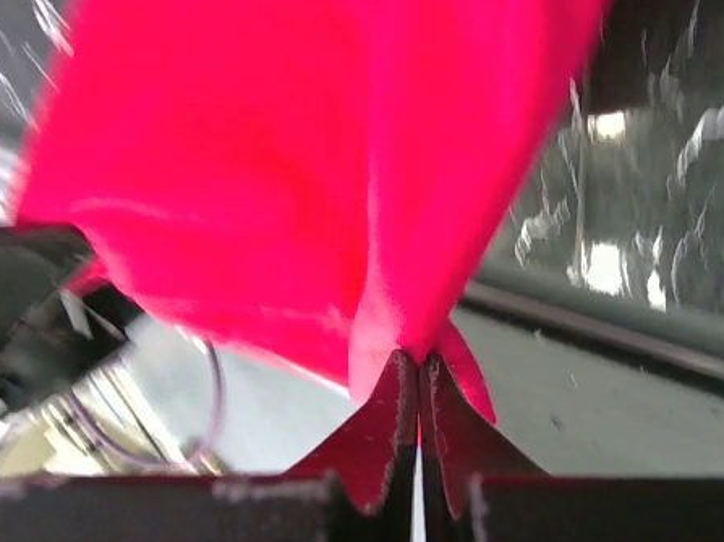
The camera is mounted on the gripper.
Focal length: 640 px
Input: Depth-wise, which is further back, the surface at x=723, y=300 or the surface at x=502, y=356?
Output: The surface at x=502, y=356 is the farther one.
Input: Depth estimate for the cloth @ x=305, y=131, please.
Output: 23.5 centimetres or so.
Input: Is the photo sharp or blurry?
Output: The photo is quite blurry, especially toward the left side.
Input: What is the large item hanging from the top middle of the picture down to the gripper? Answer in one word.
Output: Cloth
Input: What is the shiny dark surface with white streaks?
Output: A marble-patterned surface
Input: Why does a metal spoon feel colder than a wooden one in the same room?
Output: Metal conducts heat away from your hand faster than wood does.
Input: Depth of the surface at x=370, y=431 from the viewer?
Output: The depth is 9.6 centimetres.
Input: Straight-line distance, the cloth @ x=305, y=131 to the surface at x=216, y=13?
Output: Around 5.6 centimetres, point to point.
